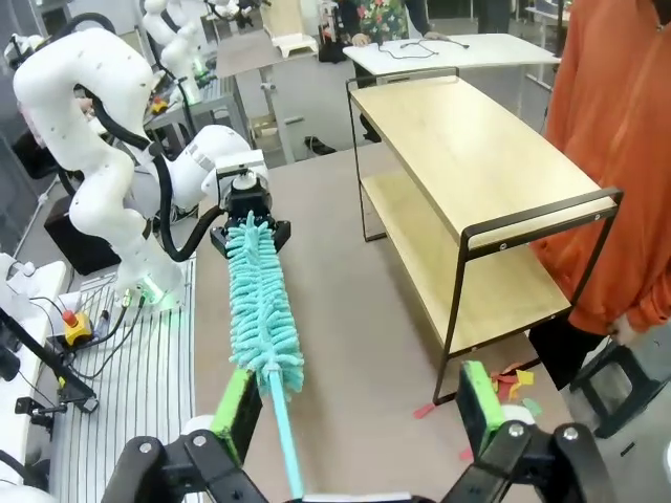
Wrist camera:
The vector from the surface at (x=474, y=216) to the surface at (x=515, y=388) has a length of 0.36m.
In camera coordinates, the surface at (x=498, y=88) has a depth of 3.17m.
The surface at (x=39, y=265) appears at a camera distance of 2.46m.
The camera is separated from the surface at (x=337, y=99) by 3.37m.
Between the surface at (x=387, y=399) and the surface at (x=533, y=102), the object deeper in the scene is the surface at (x=533, y=102).
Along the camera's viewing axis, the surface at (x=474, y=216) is 0.34m out.
